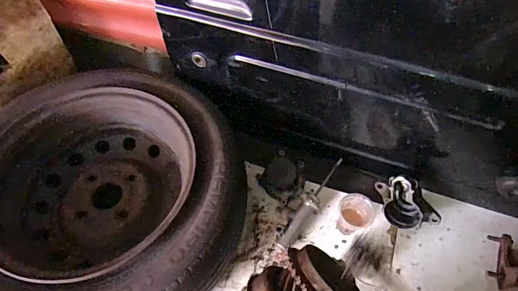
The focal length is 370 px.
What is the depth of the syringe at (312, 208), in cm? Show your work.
Opposite edges: (340, 158), (285, 249)
Physical size ≈ 23.0 cm
Size in the image = sqrt((340 - 285)^2 + (249 - 158)^2) = 106 px
Depth = focal length * physical size / size in the image = 370 * 23.0 / 106 = 80.3 cm
